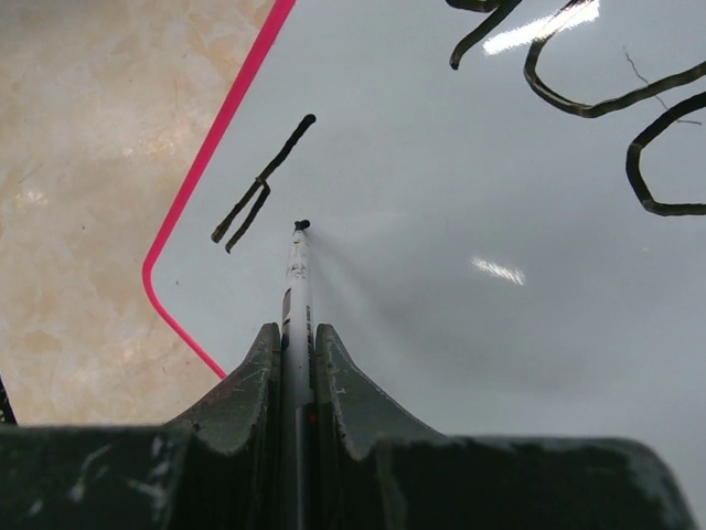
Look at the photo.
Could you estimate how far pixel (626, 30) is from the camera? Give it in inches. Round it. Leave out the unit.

5

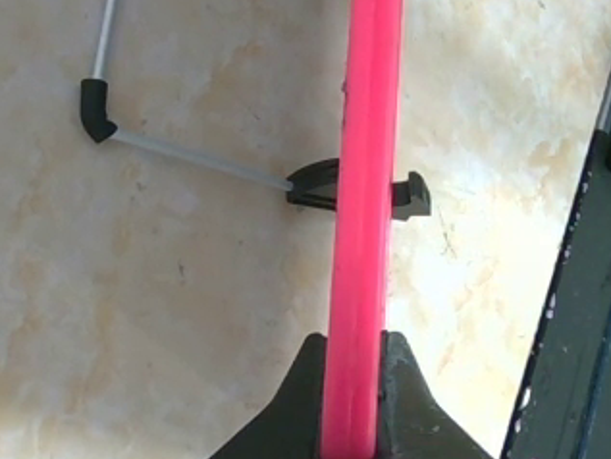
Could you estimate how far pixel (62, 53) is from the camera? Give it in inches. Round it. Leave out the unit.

14

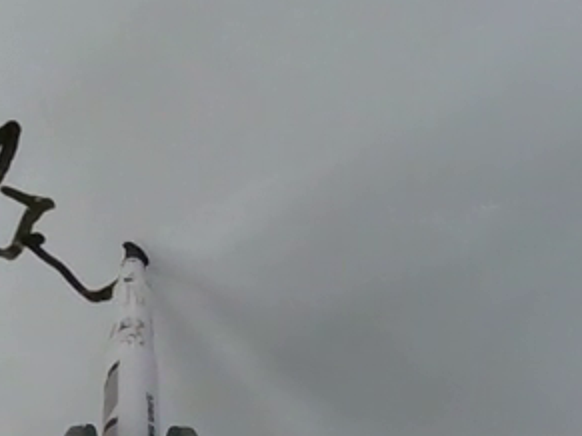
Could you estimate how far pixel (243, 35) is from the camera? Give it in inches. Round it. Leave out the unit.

6

